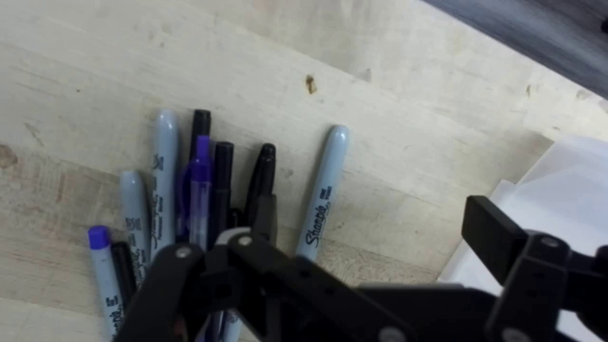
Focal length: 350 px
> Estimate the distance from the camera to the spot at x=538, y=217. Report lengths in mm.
216
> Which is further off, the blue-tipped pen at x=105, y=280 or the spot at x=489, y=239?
blue-tipped pen at x=105, y=280
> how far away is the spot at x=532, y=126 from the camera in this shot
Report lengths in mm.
201
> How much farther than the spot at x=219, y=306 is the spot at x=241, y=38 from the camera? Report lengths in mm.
49
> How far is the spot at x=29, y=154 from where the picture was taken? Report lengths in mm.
170
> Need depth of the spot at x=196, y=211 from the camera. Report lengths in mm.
171
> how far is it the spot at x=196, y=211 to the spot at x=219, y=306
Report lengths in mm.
66
